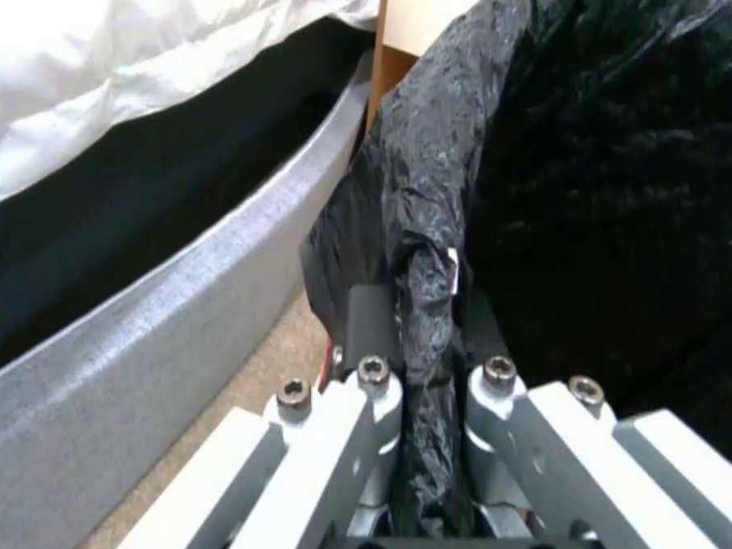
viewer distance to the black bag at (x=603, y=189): 0.19 m.
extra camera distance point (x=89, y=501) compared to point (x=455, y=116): 0.29 m.
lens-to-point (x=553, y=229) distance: 0.20 m.
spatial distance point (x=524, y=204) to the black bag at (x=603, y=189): 0.04 m.
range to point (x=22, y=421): 0.31 m.
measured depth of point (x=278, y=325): 0.65 m.
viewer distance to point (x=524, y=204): 0.20 m.
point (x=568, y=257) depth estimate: 0.21 m.
